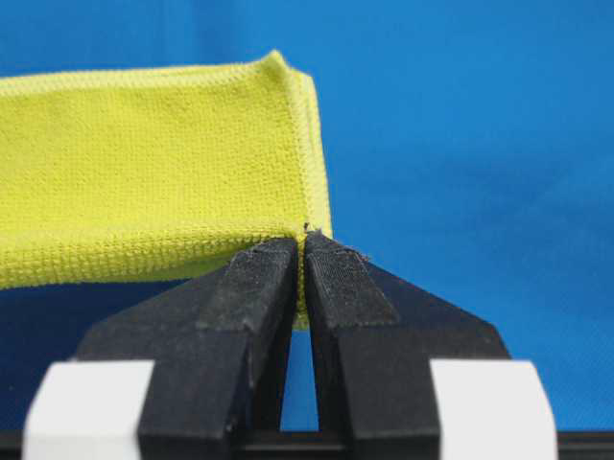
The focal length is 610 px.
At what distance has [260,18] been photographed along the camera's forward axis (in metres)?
0.215

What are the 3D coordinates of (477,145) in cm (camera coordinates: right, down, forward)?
(6.2, -2.8, 20.8)

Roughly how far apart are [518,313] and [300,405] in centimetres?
7.4

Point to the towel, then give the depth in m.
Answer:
[145, 163], 0.176 m

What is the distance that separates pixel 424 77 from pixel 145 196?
4.16 inches

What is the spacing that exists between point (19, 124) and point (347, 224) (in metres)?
0.104

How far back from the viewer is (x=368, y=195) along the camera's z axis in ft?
0.656

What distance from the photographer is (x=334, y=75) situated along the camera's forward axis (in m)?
0.211

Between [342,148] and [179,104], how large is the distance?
56 mm

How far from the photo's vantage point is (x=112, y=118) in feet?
0.587

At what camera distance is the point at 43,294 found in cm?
18.0

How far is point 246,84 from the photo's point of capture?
0.178 metres

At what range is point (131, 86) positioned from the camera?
18.1 centimetres

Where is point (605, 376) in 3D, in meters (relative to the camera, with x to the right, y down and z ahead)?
(0.095, 0.046, 0.187)

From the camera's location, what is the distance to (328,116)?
0.207 metres
